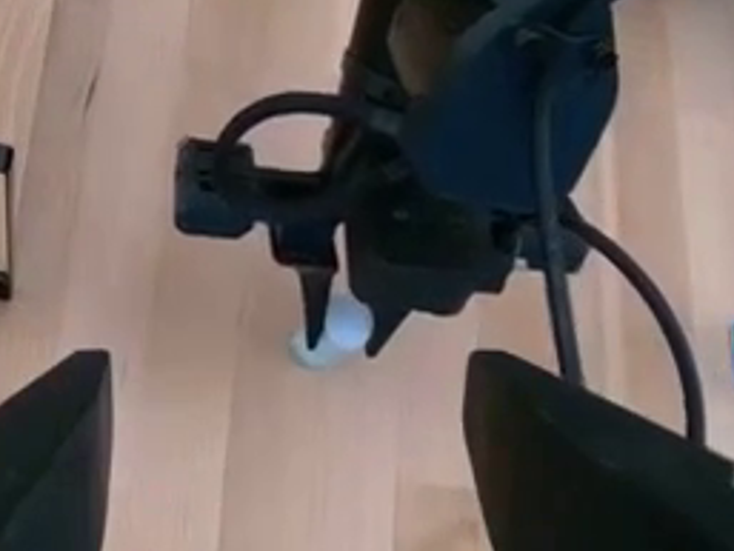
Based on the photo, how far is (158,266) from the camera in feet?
1.62

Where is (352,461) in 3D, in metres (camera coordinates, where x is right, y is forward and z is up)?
(-0.010, 0.504, -0.099)

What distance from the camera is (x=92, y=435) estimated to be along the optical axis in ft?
0.30

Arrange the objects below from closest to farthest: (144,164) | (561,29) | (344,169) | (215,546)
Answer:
1. (561,29)
2. (344,169)
3. (215,546)
4. (144,164)

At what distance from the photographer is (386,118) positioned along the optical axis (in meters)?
0.35

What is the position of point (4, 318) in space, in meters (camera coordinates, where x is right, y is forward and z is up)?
(-0.188, 0.456, -0.023)

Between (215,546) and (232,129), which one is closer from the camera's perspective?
(232,129)

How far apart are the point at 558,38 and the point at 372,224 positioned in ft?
0.36

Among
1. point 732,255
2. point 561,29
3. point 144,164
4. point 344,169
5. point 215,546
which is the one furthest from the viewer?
point 732,255

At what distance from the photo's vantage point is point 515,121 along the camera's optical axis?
0.29 m

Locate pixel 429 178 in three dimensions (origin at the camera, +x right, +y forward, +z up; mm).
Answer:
(18, 295, 30)

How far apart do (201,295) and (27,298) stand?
9.4cm

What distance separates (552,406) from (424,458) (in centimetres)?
43.3

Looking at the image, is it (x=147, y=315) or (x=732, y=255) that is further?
(x=732, y=255)

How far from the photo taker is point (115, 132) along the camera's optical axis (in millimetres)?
508

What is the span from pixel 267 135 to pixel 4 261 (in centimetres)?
18.4

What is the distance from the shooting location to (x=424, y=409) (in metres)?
0.53

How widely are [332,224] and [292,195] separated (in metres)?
0.02

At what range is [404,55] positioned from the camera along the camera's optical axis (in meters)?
0.30

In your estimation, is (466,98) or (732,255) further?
(732,255)

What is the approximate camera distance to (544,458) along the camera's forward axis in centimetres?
9.0

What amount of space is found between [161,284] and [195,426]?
79mm

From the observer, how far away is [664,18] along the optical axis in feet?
2.23
